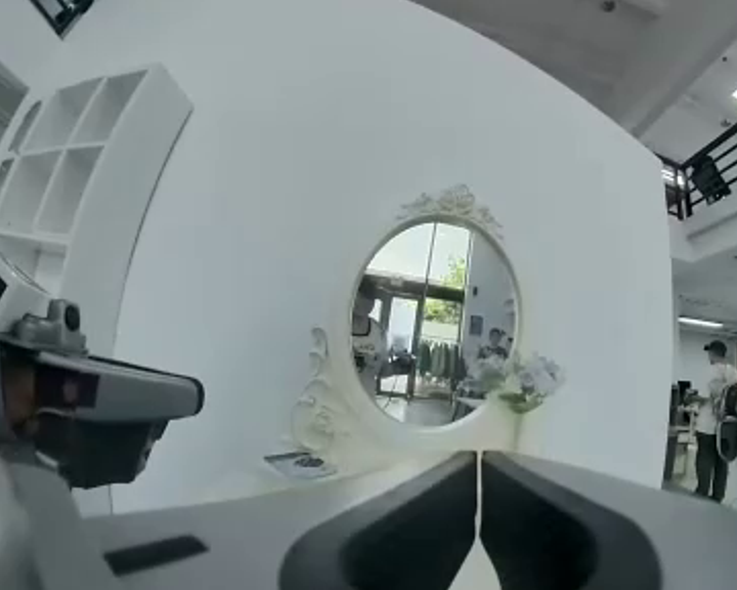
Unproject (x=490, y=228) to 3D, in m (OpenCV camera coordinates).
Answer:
(0.327, -0.188, 0.795)

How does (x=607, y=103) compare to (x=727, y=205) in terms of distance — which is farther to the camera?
(x=607, y=103)

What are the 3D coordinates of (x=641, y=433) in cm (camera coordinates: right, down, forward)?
(81.6, 45.6, 66.2)

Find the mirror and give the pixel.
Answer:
[430, 318]

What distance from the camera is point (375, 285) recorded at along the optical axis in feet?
2.81

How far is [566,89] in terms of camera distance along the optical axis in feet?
3.02

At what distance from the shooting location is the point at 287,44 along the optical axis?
3.512 ft

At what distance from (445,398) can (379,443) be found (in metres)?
0.20

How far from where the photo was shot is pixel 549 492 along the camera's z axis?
6.4cm

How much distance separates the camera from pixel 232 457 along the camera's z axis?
2.596ft

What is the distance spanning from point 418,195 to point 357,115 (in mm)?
366

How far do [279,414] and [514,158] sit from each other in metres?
1.01

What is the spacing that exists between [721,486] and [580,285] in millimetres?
3375

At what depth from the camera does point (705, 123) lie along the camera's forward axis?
2507mm

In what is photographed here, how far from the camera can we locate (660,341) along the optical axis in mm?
700

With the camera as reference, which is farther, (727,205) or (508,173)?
(727,205)

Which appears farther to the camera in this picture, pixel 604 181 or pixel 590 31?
pixel 590 31

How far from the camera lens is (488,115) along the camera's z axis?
90.7 cm
